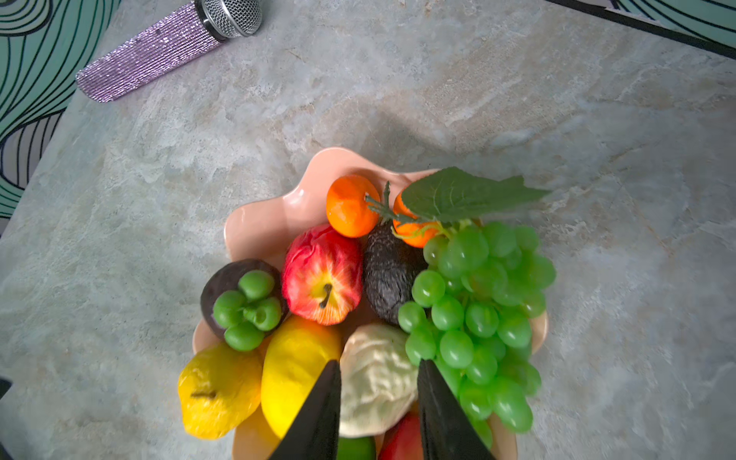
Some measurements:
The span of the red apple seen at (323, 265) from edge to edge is 6 centimeters.
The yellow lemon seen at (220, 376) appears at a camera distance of 17 centimeters.
